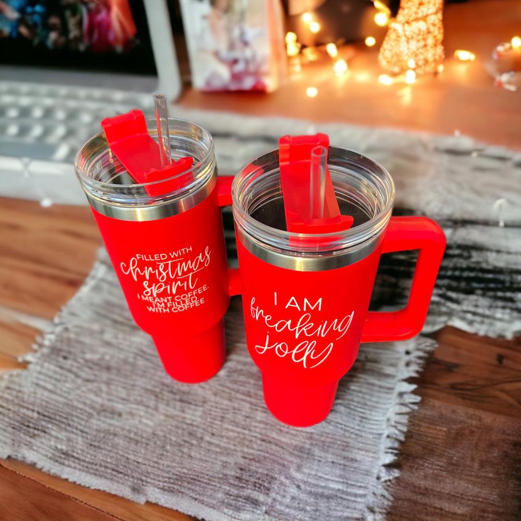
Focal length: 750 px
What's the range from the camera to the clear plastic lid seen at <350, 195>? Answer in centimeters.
around 54.2 centimeters
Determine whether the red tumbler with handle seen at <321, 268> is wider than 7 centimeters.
yes
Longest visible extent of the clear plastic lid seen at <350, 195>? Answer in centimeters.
around 11.3 centimeters
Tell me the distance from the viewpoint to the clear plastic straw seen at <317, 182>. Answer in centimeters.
around 47.1 centimeters
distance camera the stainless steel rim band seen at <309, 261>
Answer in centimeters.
around 47.6 centimeters
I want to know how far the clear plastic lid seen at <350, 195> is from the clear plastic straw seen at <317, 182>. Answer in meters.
around 0.077 meters
